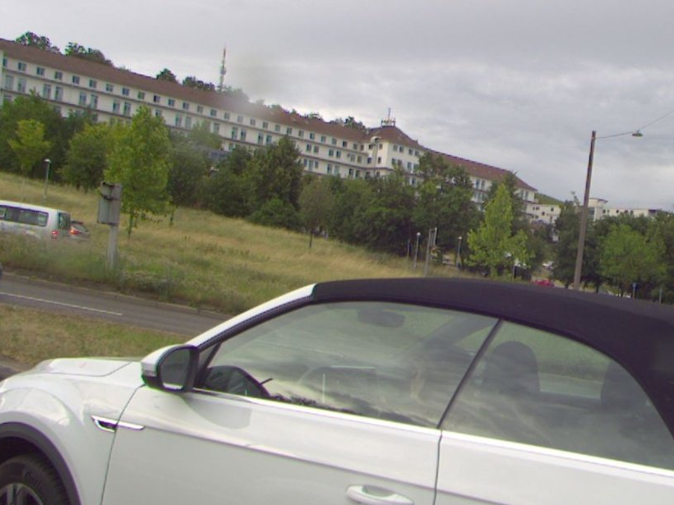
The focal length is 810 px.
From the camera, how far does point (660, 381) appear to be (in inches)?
75.4

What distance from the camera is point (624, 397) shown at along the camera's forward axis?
2769 millimetres

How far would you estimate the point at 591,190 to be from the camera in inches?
1682

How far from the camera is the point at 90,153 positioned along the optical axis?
3284 inches

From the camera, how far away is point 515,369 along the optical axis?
2.34 meters

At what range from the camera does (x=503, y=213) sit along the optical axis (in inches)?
1849

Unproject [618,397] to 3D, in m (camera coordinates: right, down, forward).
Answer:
(1.06, 0.53, 2.92)

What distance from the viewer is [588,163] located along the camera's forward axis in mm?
42518

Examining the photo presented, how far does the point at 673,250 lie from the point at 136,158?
4927 cm

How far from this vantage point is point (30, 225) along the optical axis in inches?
1270

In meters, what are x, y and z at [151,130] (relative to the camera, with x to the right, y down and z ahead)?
(-10.20, -6.65, 49.64)

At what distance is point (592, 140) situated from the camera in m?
42.5

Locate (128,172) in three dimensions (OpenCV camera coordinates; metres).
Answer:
(-10.96, -4.15, 47.39)
